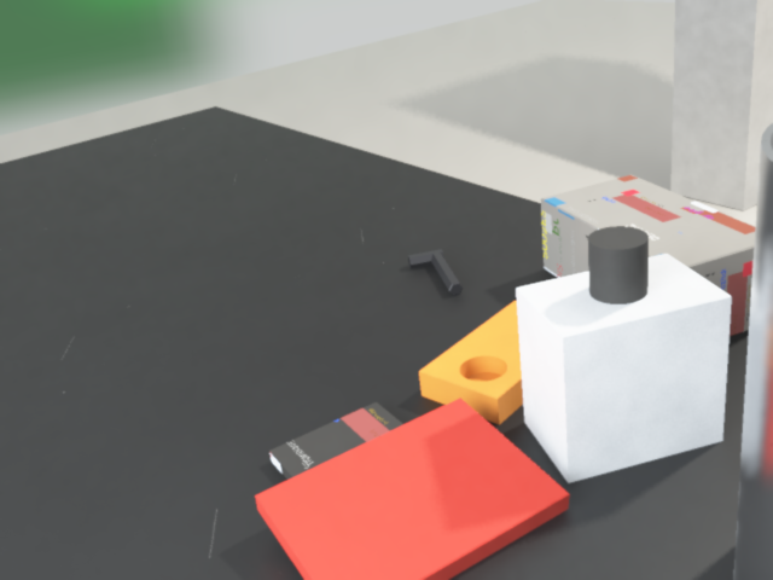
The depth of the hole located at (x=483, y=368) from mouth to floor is 0.01m.
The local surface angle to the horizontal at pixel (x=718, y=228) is 0 degrees.
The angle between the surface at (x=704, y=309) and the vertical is 1 degree.
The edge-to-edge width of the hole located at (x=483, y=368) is 0.02m.
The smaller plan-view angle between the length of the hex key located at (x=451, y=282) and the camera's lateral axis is 80 degrees.
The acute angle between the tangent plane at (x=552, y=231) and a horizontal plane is 90 degrees.
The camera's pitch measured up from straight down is 64 degrees.
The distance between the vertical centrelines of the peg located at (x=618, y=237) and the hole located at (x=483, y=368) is 0.07m.
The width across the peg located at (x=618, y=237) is 0.02m.
